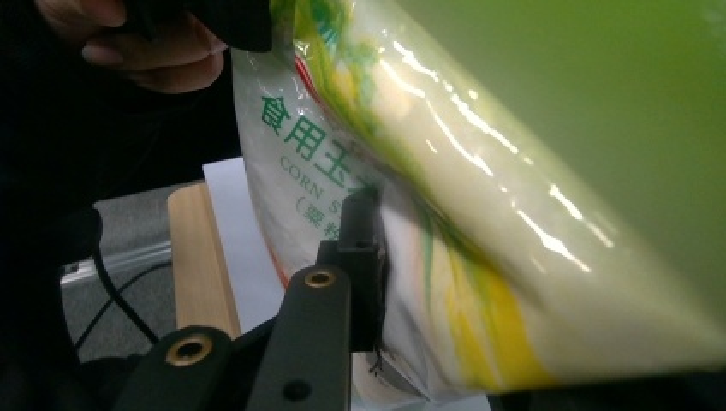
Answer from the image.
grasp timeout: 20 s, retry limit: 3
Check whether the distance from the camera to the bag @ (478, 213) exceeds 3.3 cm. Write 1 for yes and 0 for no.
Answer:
1
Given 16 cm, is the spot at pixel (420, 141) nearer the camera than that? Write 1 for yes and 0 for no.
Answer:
1
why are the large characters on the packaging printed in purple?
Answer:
They aren't purple, they're green.
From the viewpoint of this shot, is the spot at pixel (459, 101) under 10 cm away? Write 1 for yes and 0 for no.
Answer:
1
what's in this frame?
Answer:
A shiny plastic bag printed with Chinese characters and green and yellow patterns is up close by a black gripper, with a hand at the top left and a wooden edge and white sheet behind.
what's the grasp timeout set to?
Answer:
20 s
